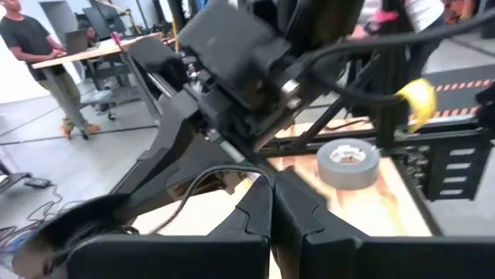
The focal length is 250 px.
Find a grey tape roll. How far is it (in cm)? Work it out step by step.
Location: (348, 157)
Opposite edges: (318, 164), (377, 164)
Span in pixels = 377 − 318 = 59 px
Real span ≈ 12.4 cm
Distance = focal length × real span / span in pixels = 250 × 12.4 / 59 = 52.5 cm
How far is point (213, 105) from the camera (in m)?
0.156
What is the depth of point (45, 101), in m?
4.738
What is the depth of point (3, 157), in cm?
316.1
